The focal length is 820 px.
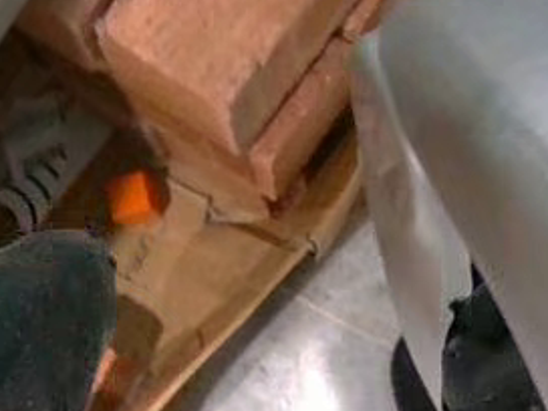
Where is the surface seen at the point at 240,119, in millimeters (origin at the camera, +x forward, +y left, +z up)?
(452, 18, 47)

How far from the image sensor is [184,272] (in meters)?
0.601

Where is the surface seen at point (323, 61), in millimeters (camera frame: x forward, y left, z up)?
(500, -30, 87)

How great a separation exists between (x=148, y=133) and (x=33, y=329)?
1.716 ft

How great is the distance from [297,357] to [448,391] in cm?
25.4

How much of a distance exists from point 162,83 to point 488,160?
29.4 cm

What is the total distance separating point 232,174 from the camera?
1.770 ft

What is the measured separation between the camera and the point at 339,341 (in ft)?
1.952

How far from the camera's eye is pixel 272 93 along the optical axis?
46.7 centimetres

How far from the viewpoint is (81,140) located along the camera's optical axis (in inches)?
25.44

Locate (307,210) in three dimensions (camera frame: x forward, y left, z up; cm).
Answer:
(56.3, -2.3, -0.4)

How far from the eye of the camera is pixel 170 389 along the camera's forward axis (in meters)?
0.524

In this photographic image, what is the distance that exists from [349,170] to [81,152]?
0.216 meters

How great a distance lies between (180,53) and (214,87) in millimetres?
27

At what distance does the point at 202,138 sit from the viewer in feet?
1.656

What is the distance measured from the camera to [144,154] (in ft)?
2.069

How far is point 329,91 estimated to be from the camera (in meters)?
0.517

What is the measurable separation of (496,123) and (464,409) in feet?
0.680
